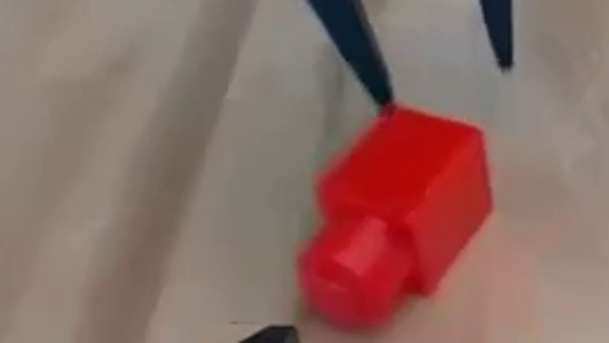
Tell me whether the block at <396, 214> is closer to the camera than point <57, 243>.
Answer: Yes
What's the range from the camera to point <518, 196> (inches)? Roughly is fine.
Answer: Approximately 9 in
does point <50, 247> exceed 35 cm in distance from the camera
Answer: No
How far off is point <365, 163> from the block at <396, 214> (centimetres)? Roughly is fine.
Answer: Approximately 2 cm
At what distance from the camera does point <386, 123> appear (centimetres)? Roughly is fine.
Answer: Approximately 21 cm
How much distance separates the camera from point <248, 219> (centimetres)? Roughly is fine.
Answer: Approximately 25 cm
